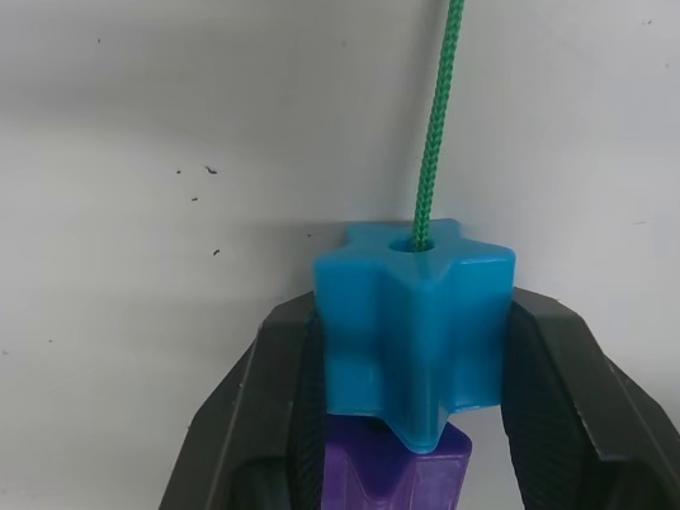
Input: What distance is there between the spot at pixel <267, 291> and the blue block near <411, 329>? I need it in inches.
Output: 1.6
Input: What's the depth of the blue block near <411, 329> in this frame? I need it in inches.
Output: 2.9
Input: depth from camera for the spot at pixel <267, 291>
I need it in inches.
Output: 4.1
Input: What distance is the purple block near <395, 494> from the camera at? I need it in inches.
Output: 3.7
Input: At what distance from the camera does the spot at pixel <212, 136> appear? I need it in inches.
Output: 3.7
